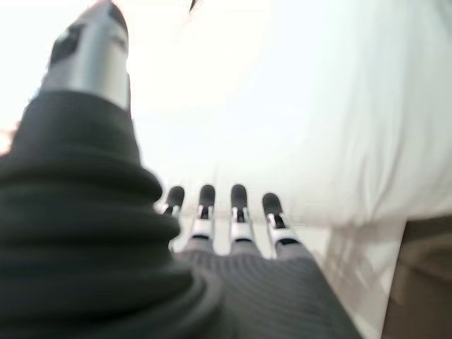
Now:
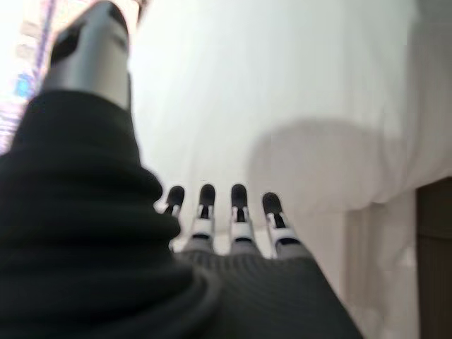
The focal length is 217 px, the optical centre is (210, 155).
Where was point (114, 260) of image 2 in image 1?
on the gripper
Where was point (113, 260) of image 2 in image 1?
on the gripper
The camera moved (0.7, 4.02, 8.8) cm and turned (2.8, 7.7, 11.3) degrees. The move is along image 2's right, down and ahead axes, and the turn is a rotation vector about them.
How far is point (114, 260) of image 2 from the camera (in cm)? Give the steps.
Match in image 1: it moves with the camera, so can't triangulate
Depth by eye ≈ 5.2 cm
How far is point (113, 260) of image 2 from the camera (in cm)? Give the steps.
Match in image 1: it moves with the camera, so can't triangulate
Depth by eye ≈ 5.1 cm
